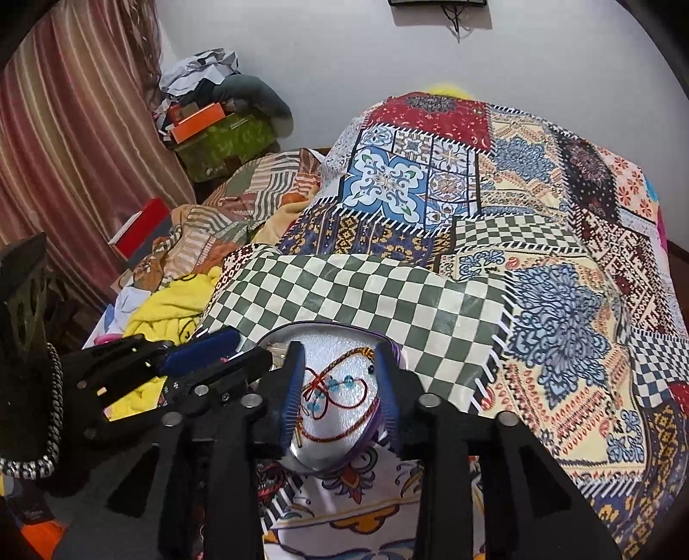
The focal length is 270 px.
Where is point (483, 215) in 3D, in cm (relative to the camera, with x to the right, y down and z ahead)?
(20.7, -9.7, 32.2)

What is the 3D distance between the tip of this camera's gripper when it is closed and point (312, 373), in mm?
42

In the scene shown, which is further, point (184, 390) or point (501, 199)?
point (501, 199)

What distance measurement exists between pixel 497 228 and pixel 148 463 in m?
0.365

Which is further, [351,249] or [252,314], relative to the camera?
[351,249]

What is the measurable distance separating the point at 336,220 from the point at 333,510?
330 mm

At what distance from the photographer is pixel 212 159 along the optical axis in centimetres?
118.3

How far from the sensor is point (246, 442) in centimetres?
6.0

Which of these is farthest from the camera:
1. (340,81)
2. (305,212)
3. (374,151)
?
(340,81)

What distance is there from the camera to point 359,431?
0.135 meters

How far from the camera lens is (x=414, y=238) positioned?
13.61 inches

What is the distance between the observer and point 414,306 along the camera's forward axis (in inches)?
6.88

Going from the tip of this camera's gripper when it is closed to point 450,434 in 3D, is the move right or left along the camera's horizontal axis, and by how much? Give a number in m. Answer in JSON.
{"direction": "right", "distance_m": 0.031}

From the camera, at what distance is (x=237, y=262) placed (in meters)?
0.318

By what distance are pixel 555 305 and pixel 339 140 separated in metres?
0.470

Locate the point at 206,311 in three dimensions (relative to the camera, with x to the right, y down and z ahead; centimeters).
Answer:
(-12.9, 2.7, 24.3)

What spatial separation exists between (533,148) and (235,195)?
2.835ft

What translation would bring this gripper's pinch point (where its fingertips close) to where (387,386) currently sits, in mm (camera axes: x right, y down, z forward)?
(17, 0, -40)

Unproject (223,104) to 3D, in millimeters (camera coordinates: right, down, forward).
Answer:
(-560, -898, 1018)

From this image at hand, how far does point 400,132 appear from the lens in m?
0.400

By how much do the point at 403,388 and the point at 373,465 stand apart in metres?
0.093

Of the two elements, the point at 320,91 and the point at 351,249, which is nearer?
the point at 351,249

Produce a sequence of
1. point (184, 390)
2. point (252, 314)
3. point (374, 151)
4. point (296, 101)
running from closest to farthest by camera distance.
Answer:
point (184, 390) → point (252, 314) → point (374, 151) → point (296, 101)

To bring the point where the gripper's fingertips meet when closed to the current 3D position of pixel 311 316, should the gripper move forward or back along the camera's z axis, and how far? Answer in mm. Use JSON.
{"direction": "forward", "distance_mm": 80}

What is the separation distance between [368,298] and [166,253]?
2.263ft

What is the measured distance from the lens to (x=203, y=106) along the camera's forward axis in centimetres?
98.3

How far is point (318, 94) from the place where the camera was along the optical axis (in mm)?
1126
